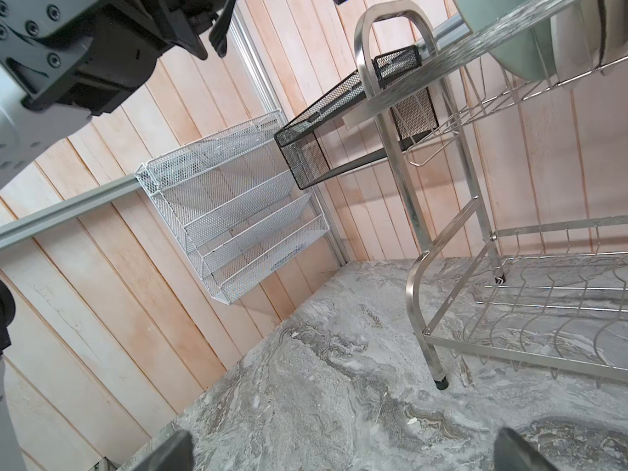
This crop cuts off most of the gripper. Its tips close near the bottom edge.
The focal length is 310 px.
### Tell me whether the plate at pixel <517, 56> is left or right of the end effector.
Hmm, right.

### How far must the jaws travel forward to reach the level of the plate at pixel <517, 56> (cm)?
20 cm more.

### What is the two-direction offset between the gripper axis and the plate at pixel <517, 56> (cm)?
Shift 12 cm to the right and 12 cm up.

